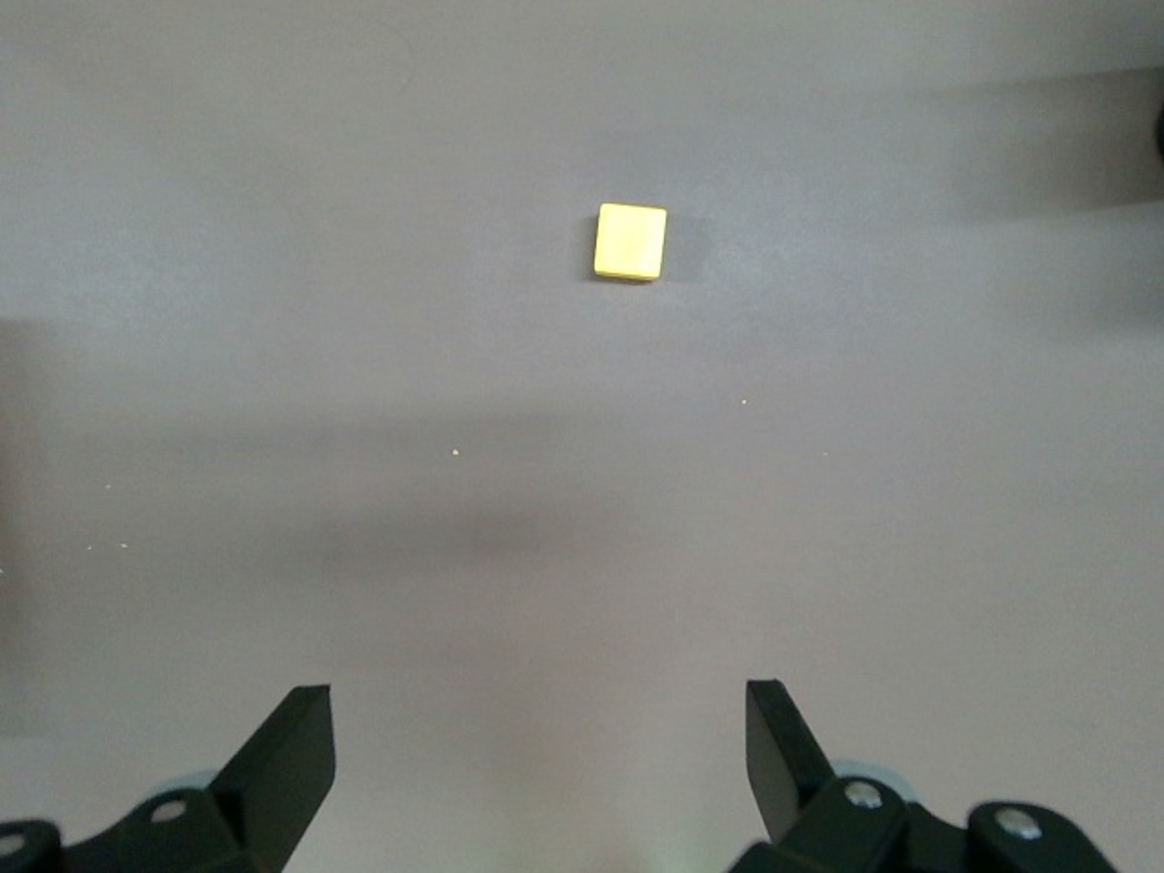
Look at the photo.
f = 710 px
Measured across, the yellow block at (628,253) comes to 0.05 m.
